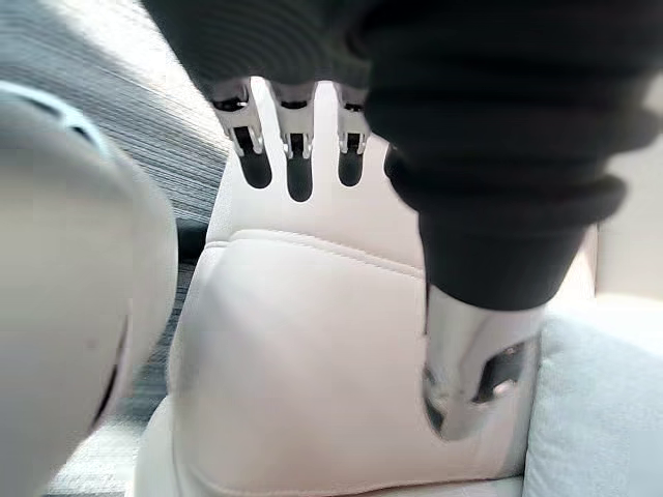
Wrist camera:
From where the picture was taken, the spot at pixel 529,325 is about 7 centimetres away.
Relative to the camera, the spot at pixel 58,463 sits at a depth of 13 centimetres.
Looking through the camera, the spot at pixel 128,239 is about 19 centimetres away.
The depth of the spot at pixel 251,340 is 21 centimetres.
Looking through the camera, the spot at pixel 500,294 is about 6 centimetres away.
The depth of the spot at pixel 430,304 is 7 centimetres.
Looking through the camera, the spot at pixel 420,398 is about 25 centimetres away.
